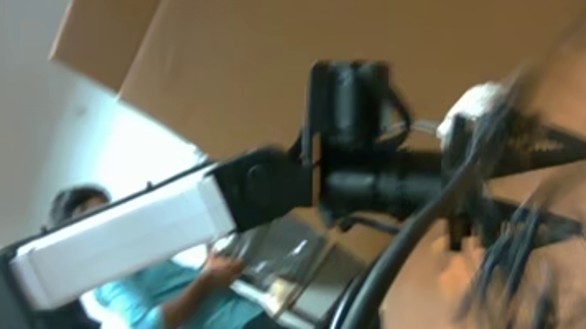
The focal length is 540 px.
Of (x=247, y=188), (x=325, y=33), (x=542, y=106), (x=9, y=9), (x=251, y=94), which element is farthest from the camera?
(x=9, y=9)

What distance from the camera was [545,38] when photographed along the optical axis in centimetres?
81.7

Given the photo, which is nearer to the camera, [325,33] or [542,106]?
[542,106]

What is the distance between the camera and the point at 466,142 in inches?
14.74

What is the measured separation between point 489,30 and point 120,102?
0.67 meters

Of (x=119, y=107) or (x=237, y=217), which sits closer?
(x=237, y=217)

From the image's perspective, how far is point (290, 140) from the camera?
962 mm

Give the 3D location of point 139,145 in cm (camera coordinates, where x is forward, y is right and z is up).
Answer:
(256.9, -71.6, 8.7)

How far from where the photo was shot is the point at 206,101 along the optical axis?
38.55 inches

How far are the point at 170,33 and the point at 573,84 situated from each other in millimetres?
656

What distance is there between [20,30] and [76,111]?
0.41 m

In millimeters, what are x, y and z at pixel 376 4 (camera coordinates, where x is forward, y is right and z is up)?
(850, 134, 255)

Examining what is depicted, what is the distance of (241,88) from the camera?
3.126 feet

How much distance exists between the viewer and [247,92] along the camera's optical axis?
952mm

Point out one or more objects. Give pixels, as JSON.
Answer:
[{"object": "black cord", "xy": [377, 283]}]

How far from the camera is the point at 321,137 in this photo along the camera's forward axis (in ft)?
1.42

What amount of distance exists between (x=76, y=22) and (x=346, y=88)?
2.482 ft

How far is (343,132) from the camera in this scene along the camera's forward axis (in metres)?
0.42
